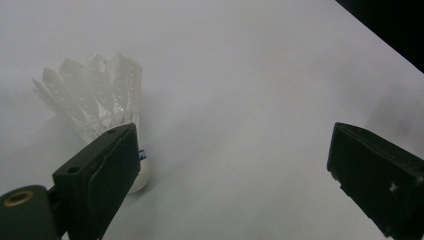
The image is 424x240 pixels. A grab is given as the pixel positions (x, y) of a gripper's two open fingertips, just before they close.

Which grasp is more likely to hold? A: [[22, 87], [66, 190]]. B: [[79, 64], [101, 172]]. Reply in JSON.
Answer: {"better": "B", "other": "slips"}

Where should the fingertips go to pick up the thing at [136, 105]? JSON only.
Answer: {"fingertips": [[23, 91], [157, 103]]}

